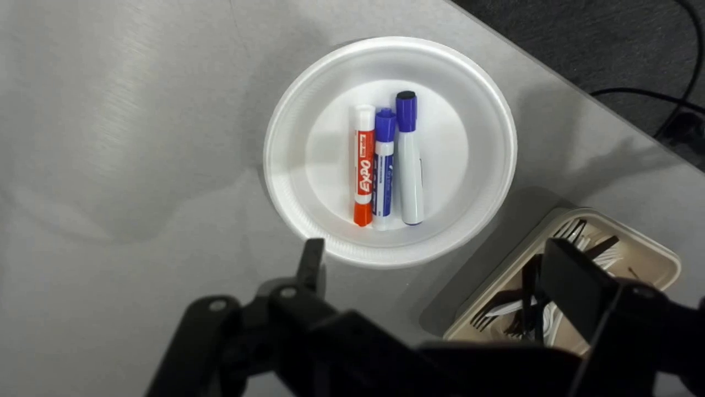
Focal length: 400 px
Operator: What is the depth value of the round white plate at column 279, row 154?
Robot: 35.4 centimeters
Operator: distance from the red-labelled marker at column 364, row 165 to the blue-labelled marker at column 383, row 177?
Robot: 2.2 centimeters
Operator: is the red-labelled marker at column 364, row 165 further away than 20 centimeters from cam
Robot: Yes
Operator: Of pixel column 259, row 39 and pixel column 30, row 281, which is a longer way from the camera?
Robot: Pixel column 30, row 281
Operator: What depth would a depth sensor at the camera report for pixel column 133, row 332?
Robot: 50.6 centimeters
